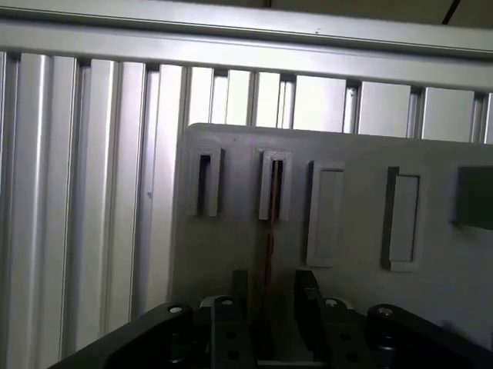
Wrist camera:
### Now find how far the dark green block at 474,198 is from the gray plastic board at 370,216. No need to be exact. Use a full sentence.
The distance from the gray plastic board at 370,216 to the dark green block at 474,198 is 0.05 m.

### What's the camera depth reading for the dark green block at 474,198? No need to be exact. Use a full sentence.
Seen from the camera, the dark green block at 474,198 lies at a depth of 0.16 m.

